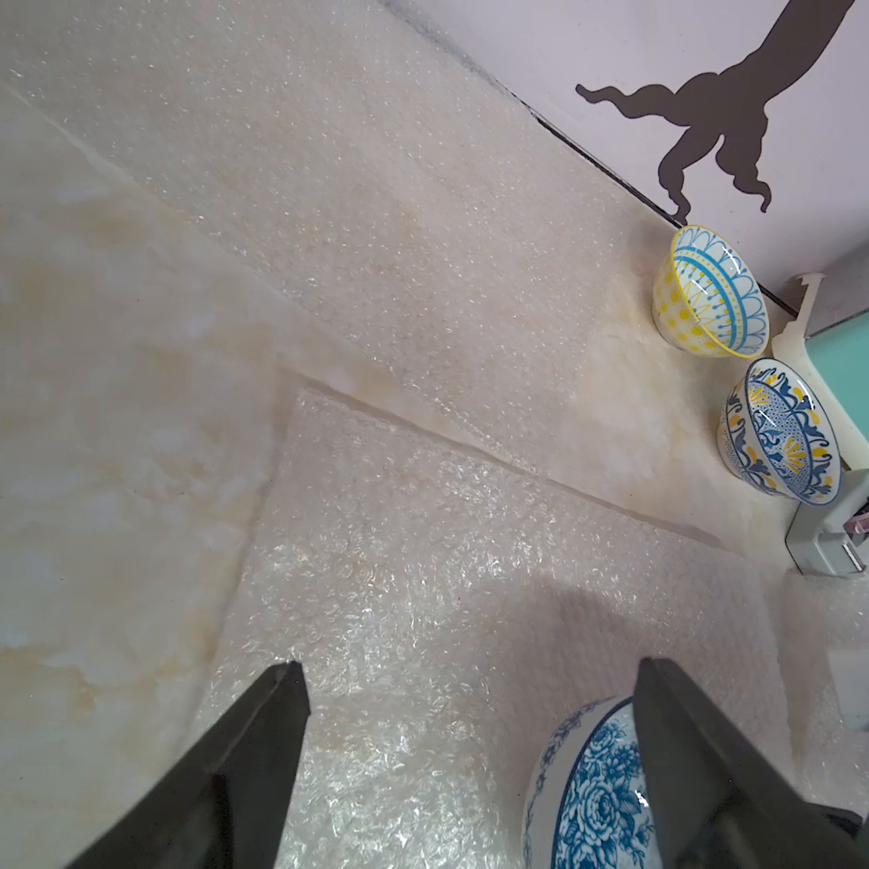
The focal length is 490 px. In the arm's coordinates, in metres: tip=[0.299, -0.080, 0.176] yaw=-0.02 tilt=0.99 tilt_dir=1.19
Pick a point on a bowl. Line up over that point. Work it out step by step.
Bowl: pixel (589, 798)
Spot straight below the gripper: (300, 674)
Error right in the picture ≈ 0.115 m
Error up in the picture ≈ -0.045 m
Picture right, in the arm's axes = (cos(yaw), sin(yaw)) = (cos(-0.02), sin(-0.02)) = (1.000, -0.020)
Picture up, in the arm's axes = (-sin(yaw), cos(yaw)) = (0.020, 1.000)
Move = error right * picture right + error up * picture up = 0.115 * (1.000, -0.020) + (-0.045) * (0.020, 1.000) = (0.114, -0.047) m
New position = tip + move = (0.299, -0.080) + (0.114, -0.047) = (0.413, -0.127) m
Length of the move = sqrt(0.114^2 + (-0.047)^2) = 0.123 m
Lined up before moving (within 0.02 m)? 0.123 >= 0.02, so no
